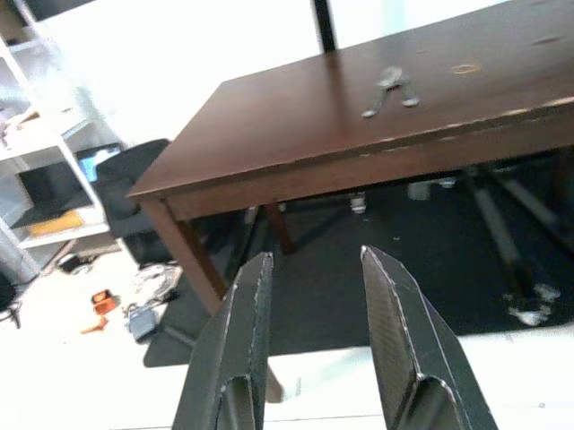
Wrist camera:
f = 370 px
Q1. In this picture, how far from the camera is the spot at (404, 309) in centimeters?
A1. 7.9cm

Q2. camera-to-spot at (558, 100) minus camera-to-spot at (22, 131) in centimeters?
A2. -96.5cm

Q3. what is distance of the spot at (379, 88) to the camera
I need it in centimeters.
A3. 62.4cm

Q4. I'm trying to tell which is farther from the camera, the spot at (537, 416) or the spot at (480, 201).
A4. The spot at (480, 201)

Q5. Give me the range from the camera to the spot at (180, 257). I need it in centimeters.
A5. 62.5cm

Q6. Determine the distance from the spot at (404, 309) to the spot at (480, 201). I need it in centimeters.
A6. 112.1cm

